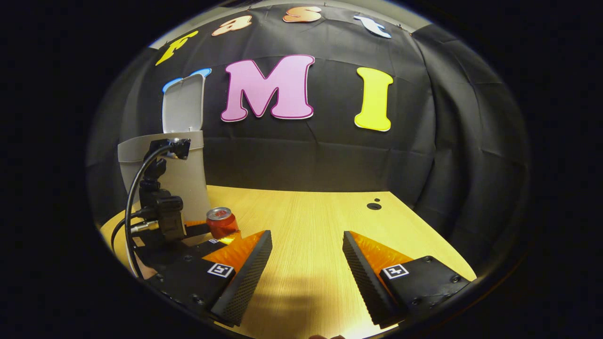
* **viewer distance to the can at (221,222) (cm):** 21.8
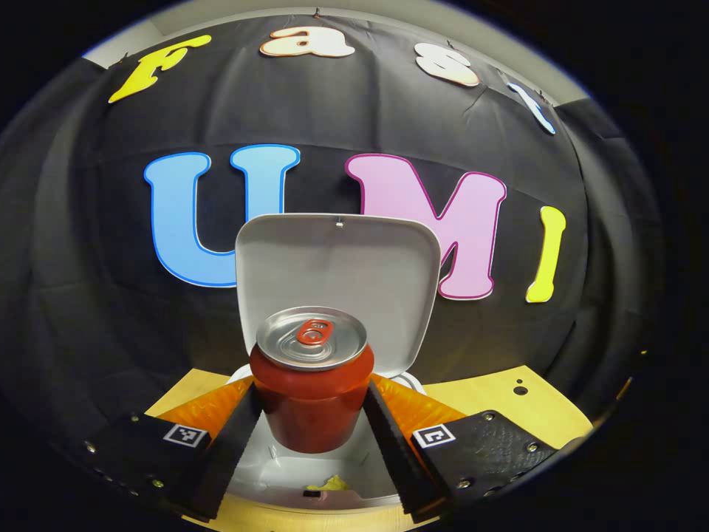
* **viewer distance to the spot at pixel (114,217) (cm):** 33.0
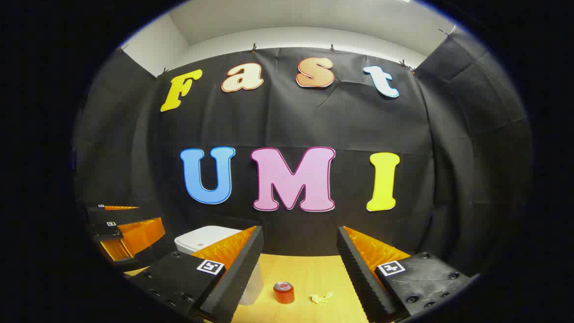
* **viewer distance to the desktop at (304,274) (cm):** 48.2
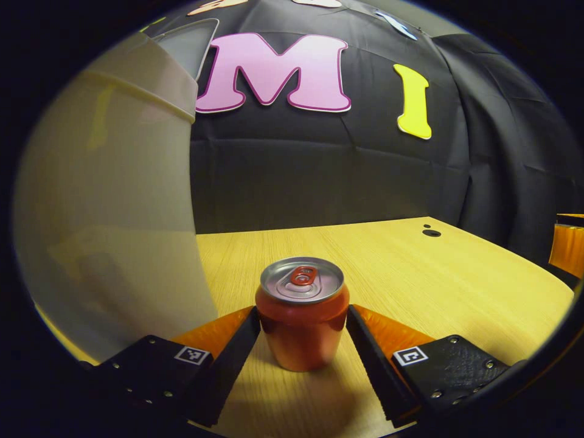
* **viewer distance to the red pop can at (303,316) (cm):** 9.5
